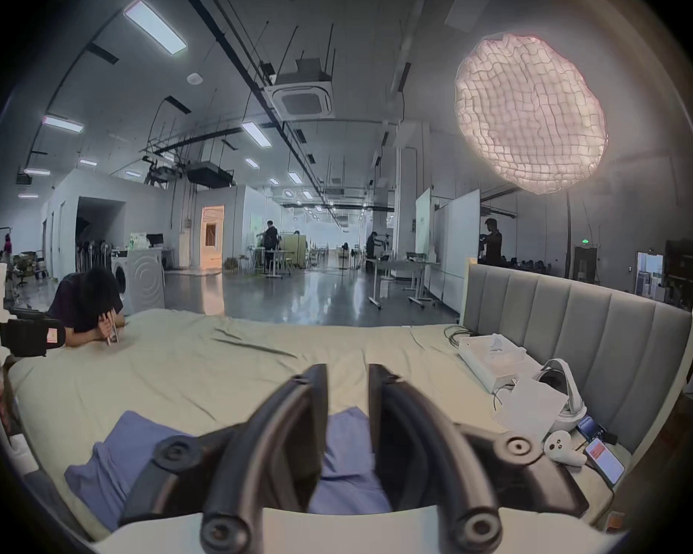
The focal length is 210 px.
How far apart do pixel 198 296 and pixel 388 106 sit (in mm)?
5757

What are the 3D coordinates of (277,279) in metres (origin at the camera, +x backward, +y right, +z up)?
(-5.352, -1.792, -0.052)

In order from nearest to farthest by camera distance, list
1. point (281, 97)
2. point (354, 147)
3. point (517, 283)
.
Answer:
1. point (517, 283)
2. point (281, 97)
3. point (354, 147)

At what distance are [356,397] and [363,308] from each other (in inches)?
107.85

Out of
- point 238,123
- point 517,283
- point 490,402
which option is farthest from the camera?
point 238,123

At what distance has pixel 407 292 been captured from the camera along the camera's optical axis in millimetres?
4526

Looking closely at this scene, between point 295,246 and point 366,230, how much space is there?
2488 millimetres

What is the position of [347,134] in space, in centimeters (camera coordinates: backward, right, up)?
(-600.6, 2.2, 468.8)

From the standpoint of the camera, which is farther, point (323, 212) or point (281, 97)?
point (323, 212)

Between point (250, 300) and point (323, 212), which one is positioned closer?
point (250, 300)

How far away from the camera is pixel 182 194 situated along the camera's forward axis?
5602 mm

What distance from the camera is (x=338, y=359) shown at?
2.388ft

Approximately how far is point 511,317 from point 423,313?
2398mm

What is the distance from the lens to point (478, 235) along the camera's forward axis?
7.785ft

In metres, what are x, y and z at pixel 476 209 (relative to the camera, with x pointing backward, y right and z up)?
(-2.371, 1.701, 0.890)

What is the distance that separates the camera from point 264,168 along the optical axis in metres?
7.000

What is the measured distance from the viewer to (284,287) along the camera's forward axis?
4.497 m

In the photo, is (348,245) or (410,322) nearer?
(410,322)

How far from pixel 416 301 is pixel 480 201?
1954 mm

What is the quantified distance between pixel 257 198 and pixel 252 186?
0.728m

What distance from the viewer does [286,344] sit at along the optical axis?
0.817 metres

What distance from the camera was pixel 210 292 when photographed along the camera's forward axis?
11.899ft

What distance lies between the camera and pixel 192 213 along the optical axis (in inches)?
246.16
